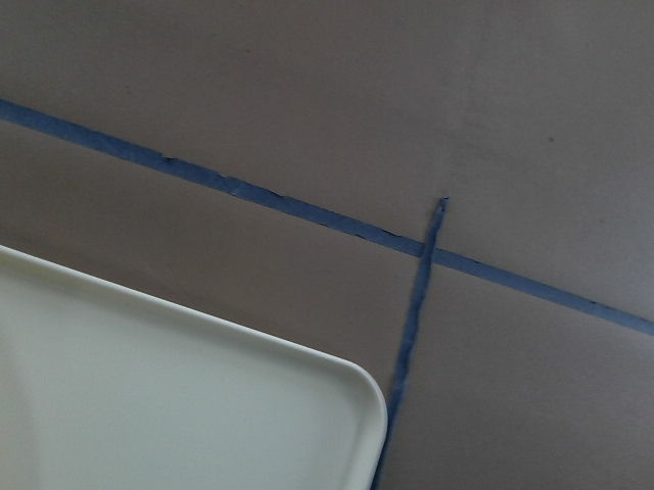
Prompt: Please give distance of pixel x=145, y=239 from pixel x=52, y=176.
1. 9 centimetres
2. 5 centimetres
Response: 2

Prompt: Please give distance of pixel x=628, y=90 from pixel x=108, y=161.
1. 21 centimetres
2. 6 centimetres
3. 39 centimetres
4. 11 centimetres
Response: 3

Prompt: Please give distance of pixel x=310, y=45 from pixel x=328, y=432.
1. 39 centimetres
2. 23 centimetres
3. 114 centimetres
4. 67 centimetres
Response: 2

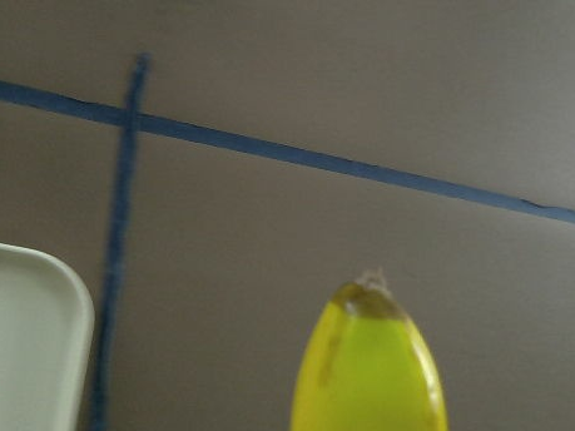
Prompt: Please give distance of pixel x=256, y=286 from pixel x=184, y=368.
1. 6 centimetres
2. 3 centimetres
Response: 1

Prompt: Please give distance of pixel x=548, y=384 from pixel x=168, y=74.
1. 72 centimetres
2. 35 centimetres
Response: 2

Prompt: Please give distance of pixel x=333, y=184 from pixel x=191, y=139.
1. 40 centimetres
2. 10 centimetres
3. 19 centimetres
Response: 2

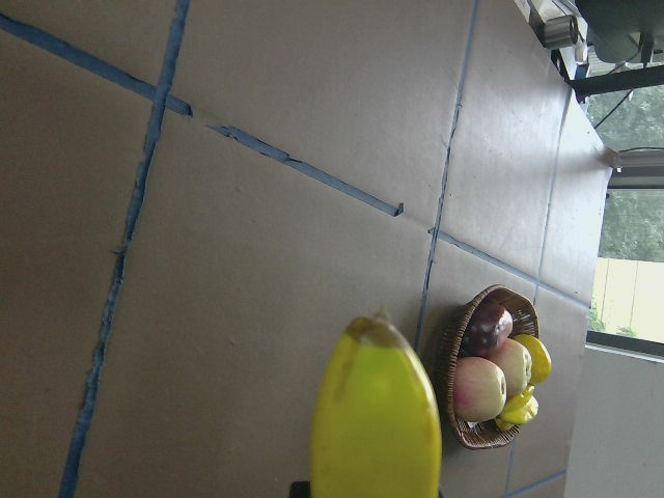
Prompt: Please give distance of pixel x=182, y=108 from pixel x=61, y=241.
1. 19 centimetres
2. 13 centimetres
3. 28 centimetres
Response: 2

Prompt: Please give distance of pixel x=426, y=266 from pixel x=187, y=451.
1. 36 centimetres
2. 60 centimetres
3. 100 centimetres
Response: 1

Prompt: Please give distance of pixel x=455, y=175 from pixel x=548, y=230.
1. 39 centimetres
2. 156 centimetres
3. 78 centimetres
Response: 1

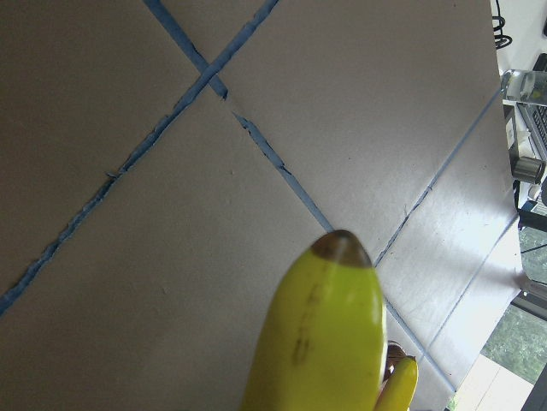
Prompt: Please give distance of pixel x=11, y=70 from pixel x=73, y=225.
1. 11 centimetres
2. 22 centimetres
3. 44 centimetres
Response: 1

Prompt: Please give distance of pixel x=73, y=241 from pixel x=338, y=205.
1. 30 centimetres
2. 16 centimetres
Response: 1

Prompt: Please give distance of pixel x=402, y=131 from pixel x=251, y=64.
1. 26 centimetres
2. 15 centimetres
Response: 1

